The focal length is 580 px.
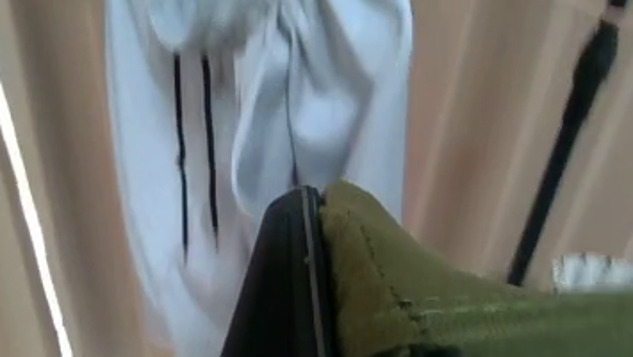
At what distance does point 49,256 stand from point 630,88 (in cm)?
89.5

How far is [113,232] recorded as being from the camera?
82.6 cm

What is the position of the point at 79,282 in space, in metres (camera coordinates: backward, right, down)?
(-0.844, -0.358, 0.156)

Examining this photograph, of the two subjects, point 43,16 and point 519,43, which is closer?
point 43,16

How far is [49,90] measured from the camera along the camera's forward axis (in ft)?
2.266

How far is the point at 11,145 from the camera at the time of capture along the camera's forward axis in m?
0.708

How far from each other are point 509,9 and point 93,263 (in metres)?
0.669

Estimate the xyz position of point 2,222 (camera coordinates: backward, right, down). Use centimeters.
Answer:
(-74.4, -41.8, 5.7)

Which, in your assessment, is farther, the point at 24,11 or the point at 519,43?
the point at 519,43

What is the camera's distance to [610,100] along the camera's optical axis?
92.5cm

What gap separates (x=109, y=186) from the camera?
79.1 cm

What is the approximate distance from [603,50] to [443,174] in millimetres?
284

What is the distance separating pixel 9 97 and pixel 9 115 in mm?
24

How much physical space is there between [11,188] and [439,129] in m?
0.583

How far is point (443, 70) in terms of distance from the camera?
797mm

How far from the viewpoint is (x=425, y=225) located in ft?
3.079

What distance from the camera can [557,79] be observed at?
85.8cm

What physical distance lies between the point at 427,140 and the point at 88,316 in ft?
1.915

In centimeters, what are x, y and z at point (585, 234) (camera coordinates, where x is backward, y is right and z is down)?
(-108.4, 48.6, 10.3)

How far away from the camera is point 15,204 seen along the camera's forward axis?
2.430ft
